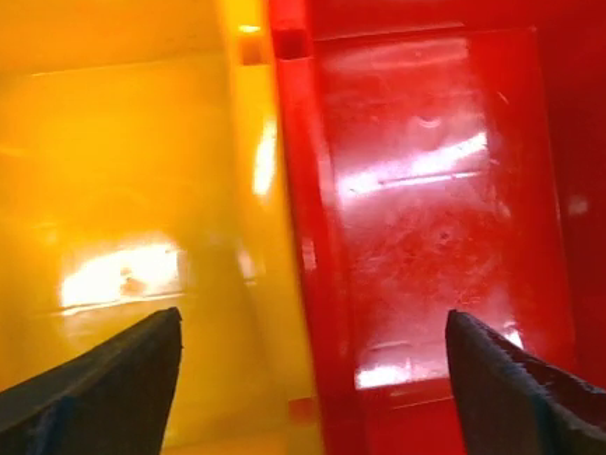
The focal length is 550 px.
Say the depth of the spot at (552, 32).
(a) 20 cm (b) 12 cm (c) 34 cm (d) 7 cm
a

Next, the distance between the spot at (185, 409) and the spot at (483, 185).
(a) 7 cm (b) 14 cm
b

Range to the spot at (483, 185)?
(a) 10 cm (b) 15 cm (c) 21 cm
c

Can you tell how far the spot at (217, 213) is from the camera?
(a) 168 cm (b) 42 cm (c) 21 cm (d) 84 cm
c

